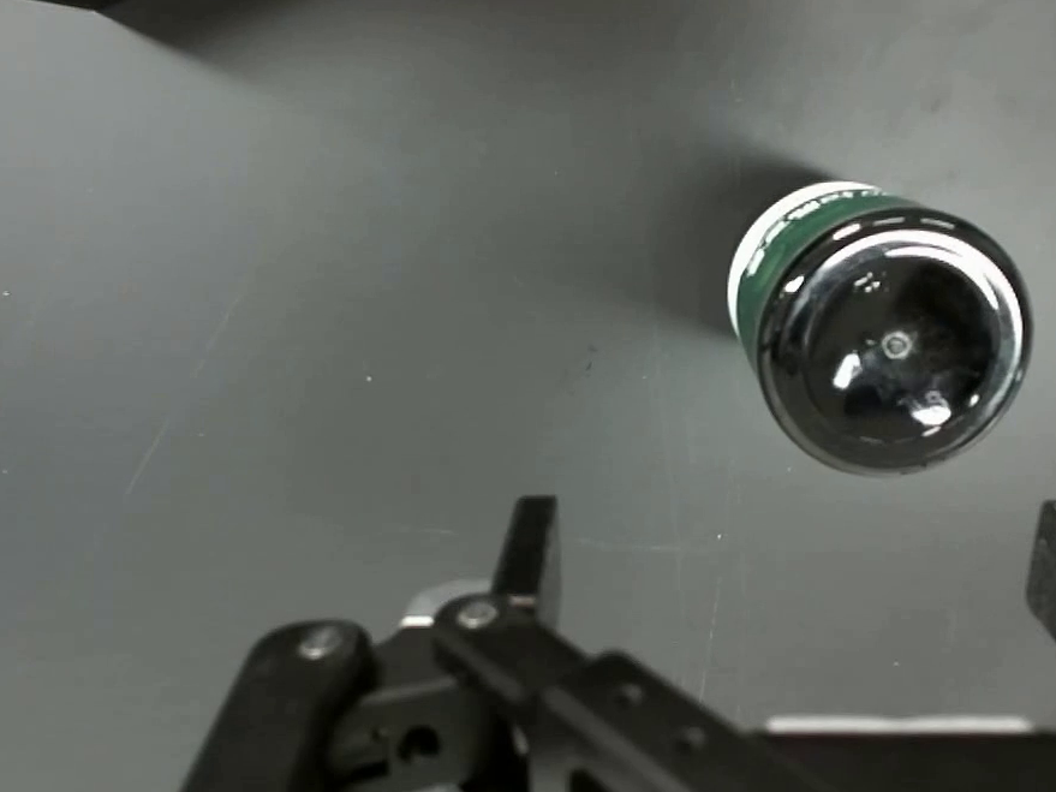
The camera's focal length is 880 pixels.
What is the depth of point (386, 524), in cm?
34.6
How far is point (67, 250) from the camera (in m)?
0.312
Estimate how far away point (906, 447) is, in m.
0.207
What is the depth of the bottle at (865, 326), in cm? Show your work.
Physical span ≈ 6.1 cm
Endpoints: (757, 375), (1012, 262)
Span in pixels = √((1012 − 757)² + (375 − 262)²) = 279 px
Depth = focal length × physical span / span in pixels = 880 × 6.1 / 279 = 19.2 cm
